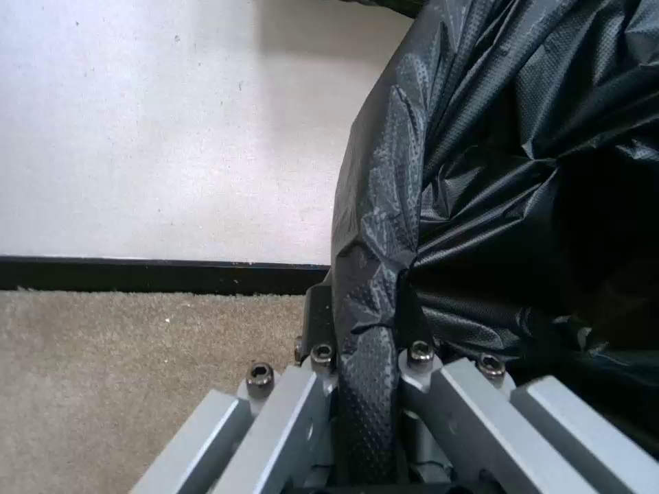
1. closer to camera: the spot at (291, 147) or the spot at (281, 300)?
1) the spot at (291, 147)
2) the spot at (281, 300)
1
2. closer to camera: the spot at (67, 149) or the spot at (417, 362)?
1) the spot at (417, 362)
2) the spot at (67, 149)
1
3. closer to camera: the spot at (570, 95) or the spot at (46, 425)?
1) the spot at (570, 95)
2) the spot at (46, 425)
1
